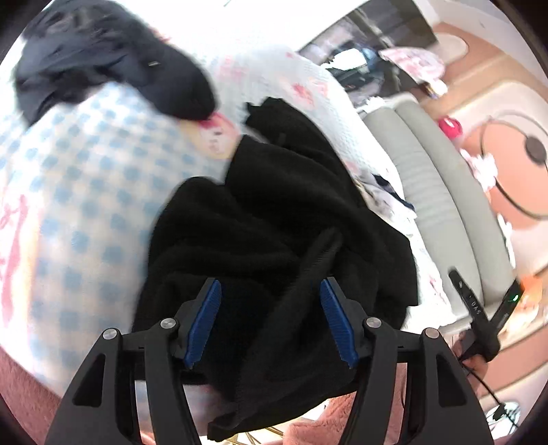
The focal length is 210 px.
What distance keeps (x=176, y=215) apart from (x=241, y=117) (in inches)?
11.37

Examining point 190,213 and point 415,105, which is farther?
point 415,105

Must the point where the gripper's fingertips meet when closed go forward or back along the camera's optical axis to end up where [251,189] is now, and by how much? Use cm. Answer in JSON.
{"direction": "forward", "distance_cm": 7.5}

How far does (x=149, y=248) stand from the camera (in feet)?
0.523

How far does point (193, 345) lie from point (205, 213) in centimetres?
12.6

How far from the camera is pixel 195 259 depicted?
152mm

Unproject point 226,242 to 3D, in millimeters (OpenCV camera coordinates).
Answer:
(-36, 10, 170)

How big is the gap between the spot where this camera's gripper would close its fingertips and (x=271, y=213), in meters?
0.088

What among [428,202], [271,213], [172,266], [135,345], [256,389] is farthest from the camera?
[428,202]

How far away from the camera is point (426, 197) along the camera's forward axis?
0.923 meters

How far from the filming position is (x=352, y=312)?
0.077 metres

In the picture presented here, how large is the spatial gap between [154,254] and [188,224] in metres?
0.040

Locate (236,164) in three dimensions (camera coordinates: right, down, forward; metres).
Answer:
(-0.036, -0.069, 0.213)

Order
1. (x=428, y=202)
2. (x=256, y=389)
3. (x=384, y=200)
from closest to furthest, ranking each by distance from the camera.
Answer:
(x=256, y=389) → (x=384, y=200) → (x=428, y=202)

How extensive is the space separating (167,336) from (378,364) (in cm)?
7.0

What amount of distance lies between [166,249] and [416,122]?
1585 mm

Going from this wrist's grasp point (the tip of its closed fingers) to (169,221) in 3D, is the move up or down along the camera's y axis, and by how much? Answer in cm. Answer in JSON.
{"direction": "up", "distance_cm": 4.1}

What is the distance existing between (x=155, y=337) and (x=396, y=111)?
170.6 centimetres

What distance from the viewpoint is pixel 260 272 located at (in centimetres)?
16.4

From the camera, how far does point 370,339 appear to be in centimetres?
6.2

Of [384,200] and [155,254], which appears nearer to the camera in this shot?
[155,254]

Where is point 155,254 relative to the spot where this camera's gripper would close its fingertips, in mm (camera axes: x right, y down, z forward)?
(-97, -13, 27)

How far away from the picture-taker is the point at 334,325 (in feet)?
0.266

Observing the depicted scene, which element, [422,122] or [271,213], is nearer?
[271,213]

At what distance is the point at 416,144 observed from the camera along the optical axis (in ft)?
3.338

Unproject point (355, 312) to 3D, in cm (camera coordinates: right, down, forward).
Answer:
(3.5, 3.4, 7.7)

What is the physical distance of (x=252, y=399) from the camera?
97 mm
